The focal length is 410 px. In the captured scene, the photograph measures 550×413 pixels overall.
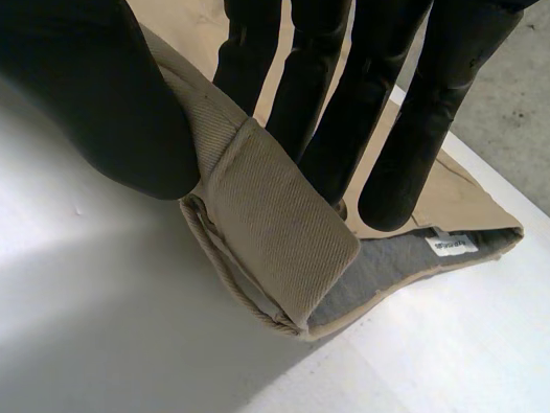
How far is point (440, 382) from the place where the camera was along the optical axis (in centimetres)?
20.9

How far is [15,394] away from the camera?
108 millimetres

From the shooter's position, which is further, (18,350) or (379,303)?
(379,303)

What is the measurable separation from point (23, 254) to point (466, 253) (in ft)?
0.980

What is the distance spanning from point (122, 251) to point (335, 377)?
0.337ft

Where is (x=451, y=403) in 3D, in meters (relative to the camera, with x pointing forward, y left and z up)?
(0.201, -0.087, -0.097)

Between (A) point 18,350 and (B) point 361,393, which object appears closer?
(A) point 18,350

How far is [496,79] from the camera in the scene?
0.618 metres

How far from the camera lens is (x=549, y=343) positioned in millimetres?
305

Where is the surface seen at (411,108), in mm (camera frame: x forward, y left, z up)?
(118, -38, 28)

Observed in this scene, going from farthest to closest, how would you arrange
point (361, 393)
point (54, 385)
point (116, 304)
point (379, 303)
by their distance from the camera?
point (379, 303)
point (361, 393)
point (116, 304)
point (54, 385)

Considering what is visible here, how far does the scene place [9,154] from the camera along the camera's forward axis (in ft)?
0.529

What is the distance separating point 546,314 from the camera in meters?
0.341

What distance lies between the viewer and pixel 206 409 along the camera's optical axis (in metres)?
0.134

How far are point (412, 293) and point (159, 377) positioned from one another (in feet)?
0.563

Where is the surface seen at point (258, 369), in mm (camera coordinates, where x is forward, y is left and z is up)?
(156, 6, -63)

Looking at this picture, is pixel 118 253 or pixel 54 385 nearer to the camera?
pixel 54 385

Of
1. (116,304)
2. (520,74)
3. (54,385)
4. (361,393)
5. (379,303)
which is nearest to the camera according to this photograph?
(54,385)

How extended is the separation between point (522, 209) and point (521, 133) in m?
0.130

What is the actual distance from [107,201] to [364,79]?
0.112 metres

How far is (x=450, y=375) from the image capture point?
0.216 metres

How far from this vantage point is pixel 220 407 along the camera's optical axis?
0.450ft

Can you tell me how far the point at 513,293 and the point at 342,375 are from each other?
0.747ft
